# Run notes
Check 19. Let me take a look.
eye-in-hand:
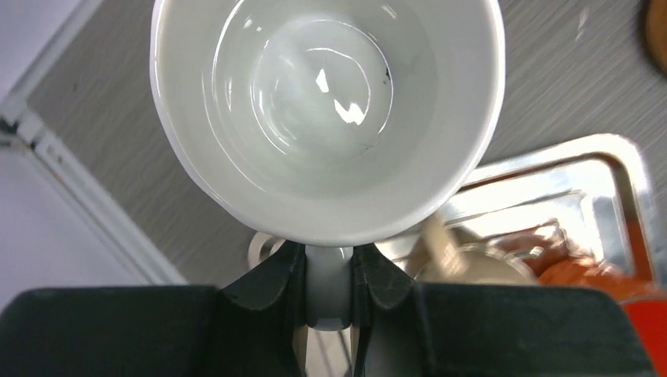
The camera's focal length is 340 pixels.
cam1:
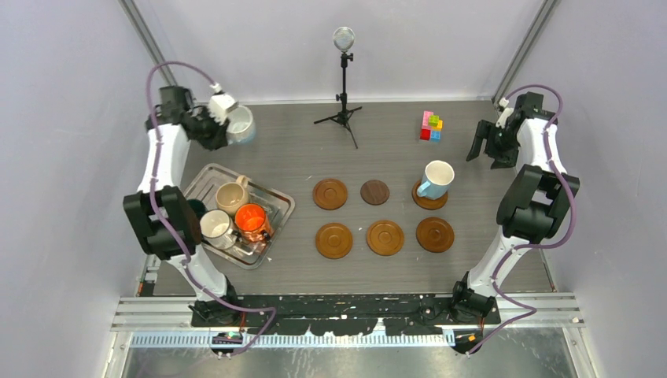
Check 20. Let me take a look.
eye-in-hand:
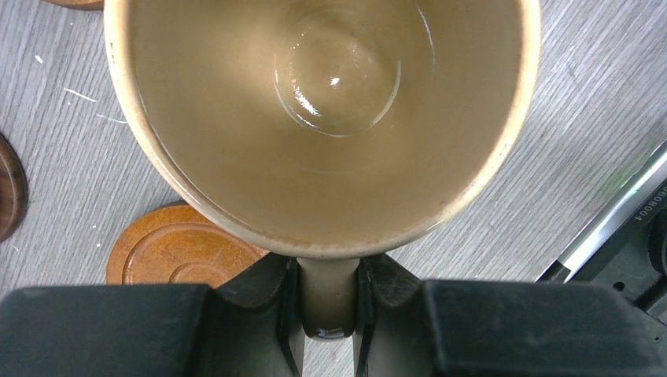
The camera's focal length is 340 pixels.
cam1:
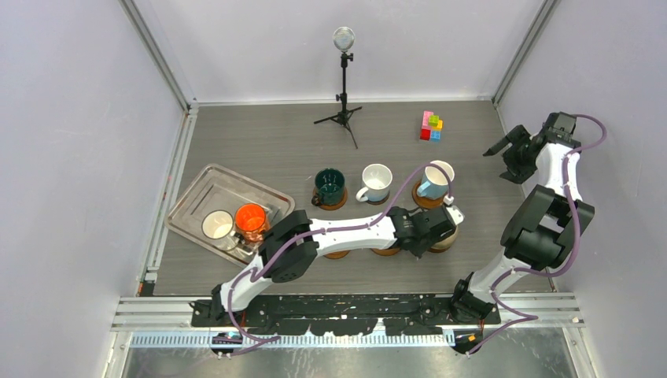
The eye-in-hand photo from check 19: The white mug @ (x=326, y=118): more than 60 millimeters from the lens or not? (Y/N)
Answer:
Y
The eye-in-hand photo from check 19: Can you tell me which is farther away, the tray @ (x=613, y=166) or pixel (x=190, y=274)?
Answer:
pixel (x=190, y=274)
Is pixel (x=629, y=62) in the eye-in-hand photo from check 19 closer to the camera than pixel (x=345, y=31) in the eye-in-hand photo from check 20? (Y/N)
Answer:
N
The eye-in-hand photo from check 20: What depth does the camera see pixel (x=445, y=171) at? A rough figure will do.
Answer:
88 millimeters
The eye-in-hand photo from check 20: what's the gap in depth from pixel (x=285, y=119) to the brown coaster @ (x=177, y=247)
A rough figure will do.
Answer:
54 millimeters
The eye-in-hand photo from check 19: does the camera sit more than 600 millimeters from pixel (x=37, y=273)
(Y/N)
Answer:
N
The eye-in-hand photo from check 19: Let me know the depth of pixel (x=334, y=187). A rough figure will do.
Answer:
111 millimeters
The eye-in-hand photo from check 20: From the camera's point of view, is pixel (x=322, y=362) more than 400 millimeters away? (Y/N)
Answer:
N
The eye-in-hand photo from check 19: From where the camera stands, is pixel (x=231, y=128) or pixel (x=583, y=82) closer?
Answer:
pixel (x=231, y=128)
